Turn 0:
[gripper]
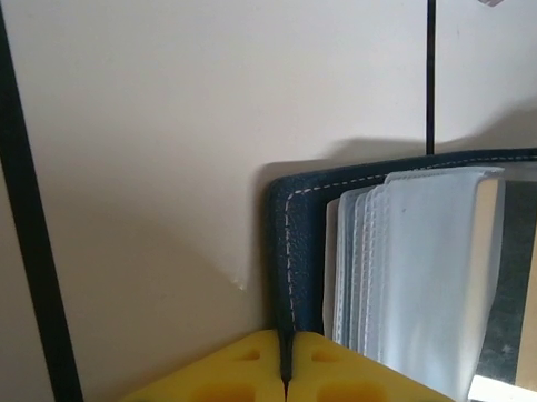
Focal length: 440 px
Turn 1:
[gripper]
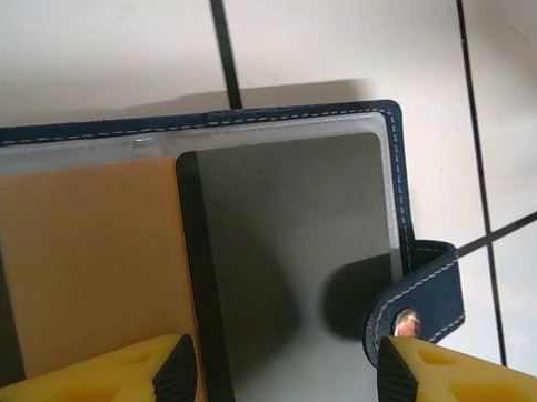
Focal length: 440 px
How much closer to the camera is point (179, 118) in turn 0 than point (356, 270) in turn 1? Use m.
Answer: 0.040 m
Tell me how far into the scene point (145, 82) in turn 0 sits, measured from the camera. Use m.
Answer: About 0.070 m
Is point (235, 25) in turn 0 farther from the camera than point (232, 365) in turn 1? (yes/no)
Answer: No
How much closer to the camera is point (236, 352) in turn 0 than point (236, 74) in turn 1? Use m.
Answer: 0.032 m
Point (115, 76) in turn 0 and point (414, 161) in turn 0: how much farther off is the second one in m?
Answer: About 0.045 m
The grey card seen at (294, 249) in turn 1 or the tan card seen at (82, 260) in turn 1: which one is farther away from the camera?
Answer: The grey card
